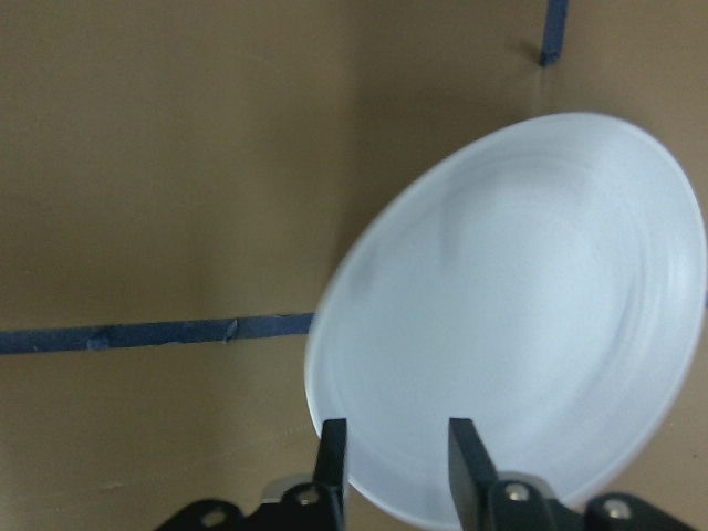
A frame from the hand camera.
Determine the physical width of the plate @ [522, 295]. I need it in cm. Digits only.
20.8
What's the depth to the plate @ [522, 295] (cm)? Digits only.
24.7
